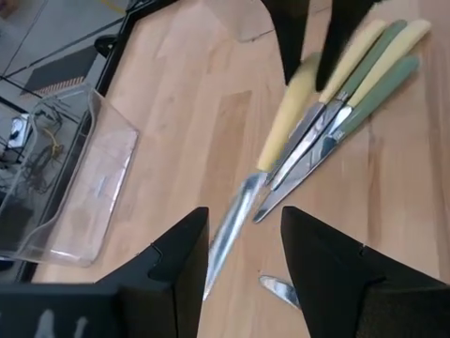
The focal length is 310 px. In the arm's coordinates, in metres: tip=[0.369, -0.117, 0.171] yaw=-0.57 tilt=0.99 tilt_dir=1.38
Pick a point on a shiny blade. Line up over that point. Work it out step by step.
Shiny blade: at (322, 122)
Going straight down, the gripper lands at: (337, 296)
Error right in the image ≈ 0.019 m, ignoring height (the point only appears left of the landing spot because of the viewpoint)
Error up in the image ≈ 0.169 m
Image right, in the arm's axes = (cos(yaw), sin(yaw)) = (cos(-0.57), sin(-0.57)) = (0.842, -0.540)
Image up, in the arm's axes = (-sin(yaw), cos(yaw)) = (0.540, 0.842)
Move = error right × image right + error up × image up = 0.019 × (0.842, -0.540) + 0.169 × (0.540, 0.842) = (0.107, 0.132) m
Target = tip + move = (0.369, -0.117) + (0.107, 0.132) = (0.476, 0.015) m
Length of the move = √(0.107² + 0.132²) = 0.170 m
Lined up before moving (within 0.02 m)? 0.170 ≥ 0.02, so no
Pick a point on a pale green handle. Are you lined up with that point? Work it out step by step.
Pale green handle: at (394, 28)
Going straight down, the gripper lands at: (337, 296)
Error right in the image ≈ 0.111 m
Error up in the image ≈ 0.255 m
Image right, in the arm's axes = (cos(yaw), sin(yaw)) = (cos(-0.57), sin(-0.57)) = (0.842, -0.540)
Image up, in the arm's axes = (-sin(yaw), cos(yaw)) = (0.540, 0.842)
Move = error right × image right + error up × image up = 0.111 × (0.842, -0.540) + 0.255 × (0.540, 0.842) = (0.231, 0.155) m
Target = tip + move = (0.369, -0.117) + (0.231, 0.155) = (0.600, 0.038) m
Length of the move = √(0.231² + 0.155²) = 0.278 m
Lined up (within 0.02 m)? 0.278 ≥ 0.02, so no
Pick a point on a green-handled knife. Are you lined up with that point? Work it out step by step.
Green-handled knife: at (352, 116)
Going straight down, the gripper lands at: (337, 296)
Error right in the image ≈ 0.046 m
Error up in the image ≈ 0.163 m
Image right, in the arm's axes = (cos(yaw), sin(yaw)) = (cos(-0.57), sin(-0.57)) = (0.842, -0.540)
Image up, in the arm's axes = (-sin(yaw), cos(yaw)) = (0.540, 0.842)
Move = error right × image right + error up × image up = 0.046 × (0.842, -0.540) + 0.163 × (0.540, 0.842) = (0.127, 0.112) m
Target = tip + move = (0.369, -0.117) + (0.127, 0.112) = (0.496, -0.005) m
Length of the move = √(0.127² + 0.112²) = 0.169 m
Lined up (within 0.02 m)? 0.169 ≥ 0.02, so no
